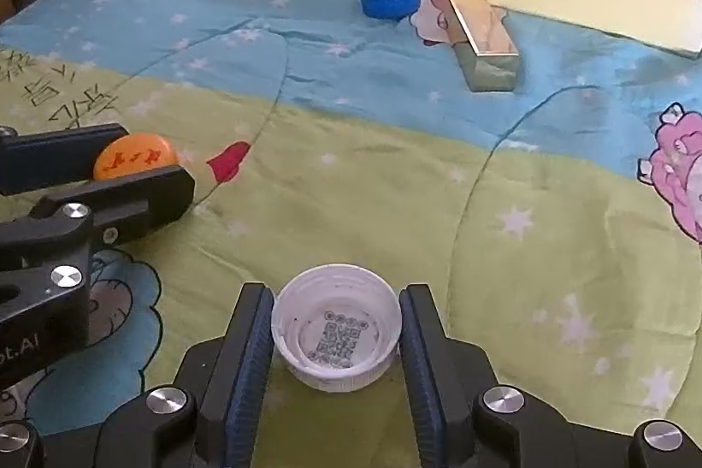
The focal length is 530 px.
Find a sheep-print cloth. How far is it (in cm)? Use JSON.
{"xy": [699, 242], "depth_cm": 14.2}
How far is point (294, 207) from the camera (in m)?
0.16
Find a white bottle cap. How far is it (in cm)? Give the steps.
Location: (338, 319)
Endpoints: (336, 264), (336, 391)
Apparent size = 391 - 264 = 127 px
Physical size ~ 3.0 cm
Depth = focal length * physical size / apparent size = 530 * 3.0 / 127 = 12.5 cm
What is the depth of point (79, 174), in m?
0.17
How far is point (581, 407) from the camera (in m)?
0.11
